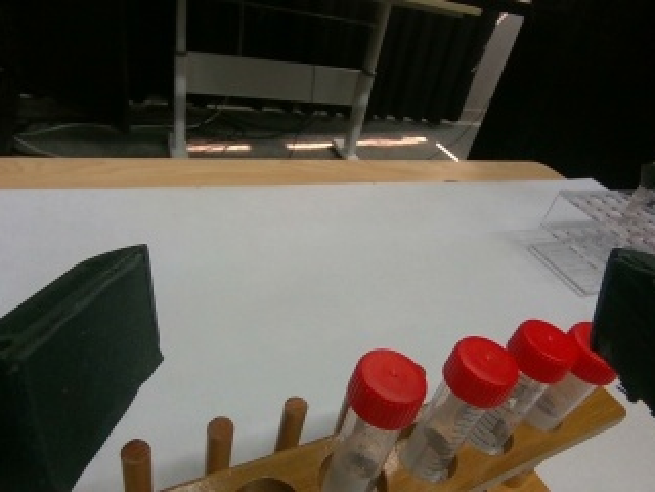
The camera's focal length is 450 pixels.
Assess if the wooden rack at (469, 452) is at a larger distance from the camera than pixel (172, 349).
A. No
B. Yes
A. No
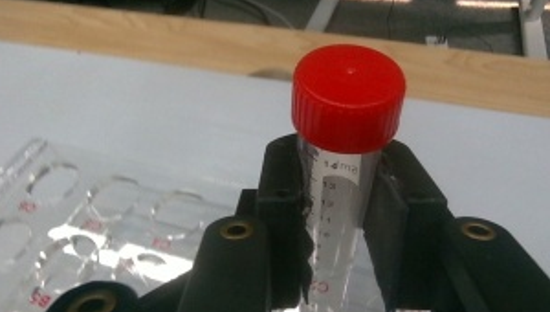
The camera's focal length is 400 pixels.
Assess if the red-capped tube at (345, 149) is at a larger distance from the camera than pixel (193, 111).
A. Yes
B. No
B. No
